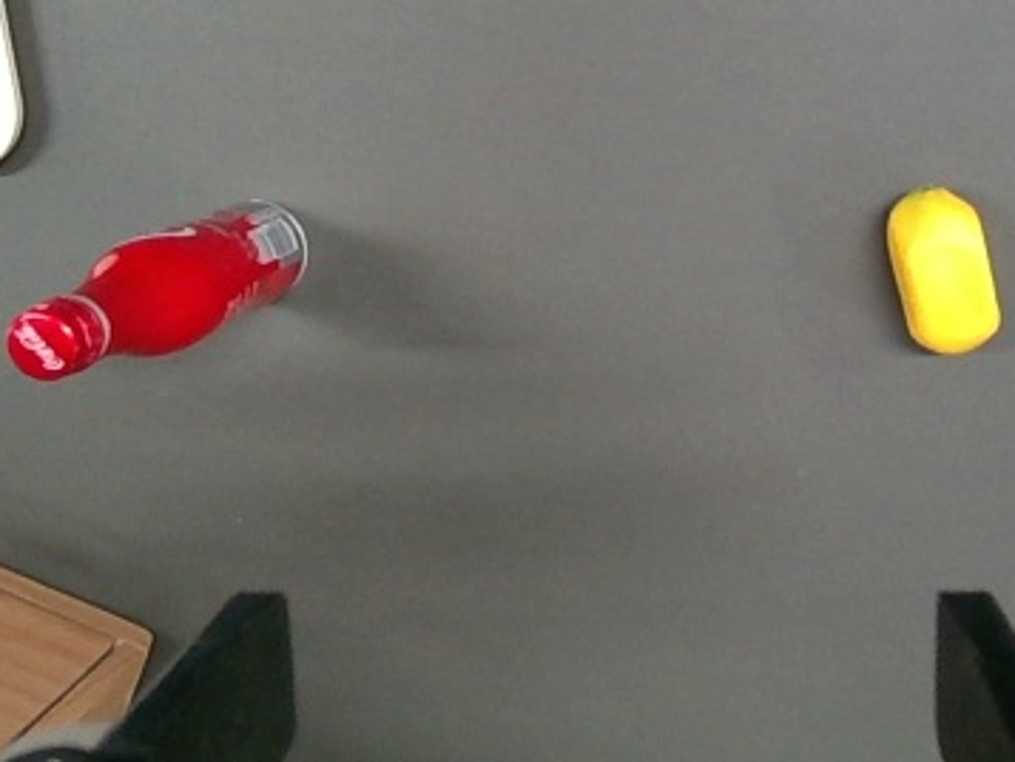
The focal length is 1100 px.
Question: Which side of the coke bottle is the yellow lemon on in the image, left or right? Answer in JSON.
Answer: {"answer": "right"}

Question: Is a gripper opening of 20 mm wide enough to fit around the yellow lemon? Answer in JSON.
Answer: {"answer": false}

